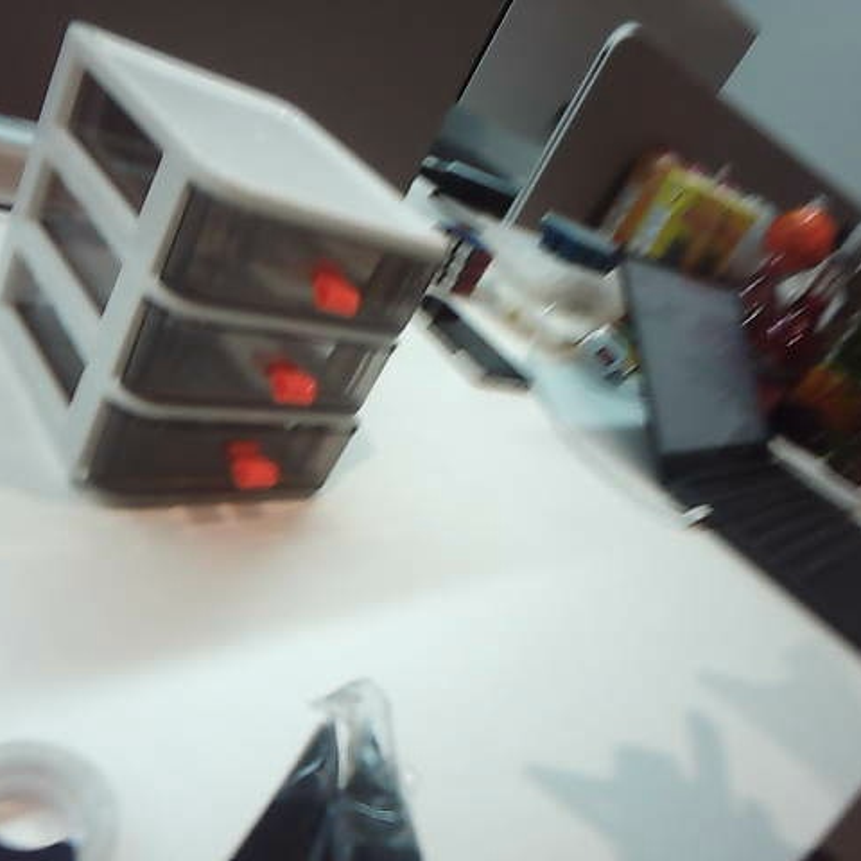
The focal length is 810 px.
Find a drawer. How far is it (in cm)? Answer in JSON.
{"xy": [217, 295], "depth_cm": 32.7}
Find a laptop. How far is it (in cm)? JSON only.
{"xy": [698, 366], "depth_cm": 79.6}
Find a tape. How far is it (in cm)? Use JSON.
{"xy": [8, 809], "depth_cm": 23.3}
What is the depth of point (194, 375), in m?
0.347
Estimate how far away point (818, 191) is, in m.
1.512
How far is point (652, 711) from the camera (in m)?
0.431
